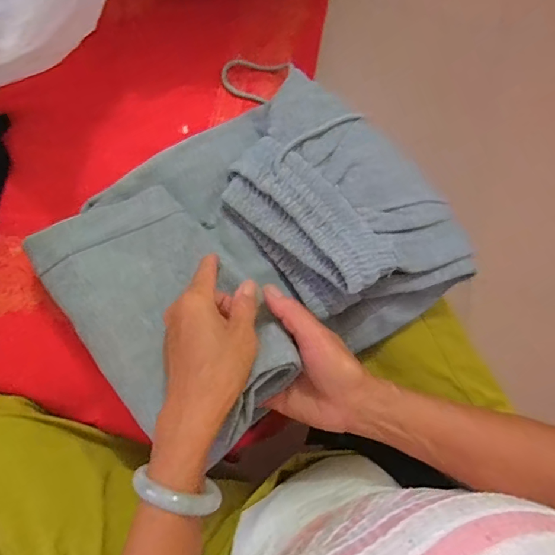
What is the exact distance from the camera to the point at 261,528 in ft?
1.36

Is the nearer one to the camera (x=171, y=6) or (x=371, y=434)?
(x=371, y=434)

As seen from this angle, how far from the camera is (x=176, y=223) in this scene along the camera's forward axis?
417 mm

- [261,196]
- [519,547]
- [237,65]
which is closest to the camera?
[519,547]

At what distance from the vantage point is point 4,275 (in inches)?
17.10

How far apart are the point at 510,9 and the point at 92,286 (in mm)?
1587

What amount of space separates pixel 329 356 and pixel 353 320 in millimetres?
77

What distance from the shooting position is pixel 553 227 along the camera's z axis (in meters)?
1.58

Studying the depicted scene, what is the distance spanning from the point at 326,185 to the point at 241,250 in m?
0.10

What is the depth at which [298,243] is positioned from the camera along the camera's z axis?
0.42m

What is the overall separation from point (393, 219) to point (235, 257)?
0.15m

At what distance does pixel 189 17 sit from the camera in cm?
52.2

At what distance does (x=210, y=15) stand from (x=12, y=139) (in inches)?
10.48

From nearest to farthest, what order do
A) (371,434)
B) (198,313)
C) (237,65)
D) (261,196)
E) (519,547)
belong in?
(519,547) < (198,313) < (371,434) < (261,196) < (237,65)

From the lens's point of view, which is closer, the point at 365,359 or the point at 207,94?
the point at 365,359

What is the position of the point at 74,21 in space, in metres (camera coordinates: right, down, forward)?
(-0.197, -0.248, 0.423)

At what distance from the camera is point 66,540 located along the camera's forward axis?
0.37 m

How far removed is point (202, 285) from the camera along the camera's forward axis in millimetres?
344

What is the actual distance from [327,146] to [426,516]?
306mm

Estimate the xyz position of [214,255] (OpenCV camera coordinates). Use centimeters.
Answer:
(-5.7, -2.0, 40.3)

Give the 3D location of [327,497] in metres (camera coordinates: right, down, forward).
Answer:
(0.043, 0.195, 0.408)

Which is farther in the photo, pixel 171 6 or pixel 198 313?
pixel 171 6

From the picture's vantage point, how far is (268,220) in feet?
1.40
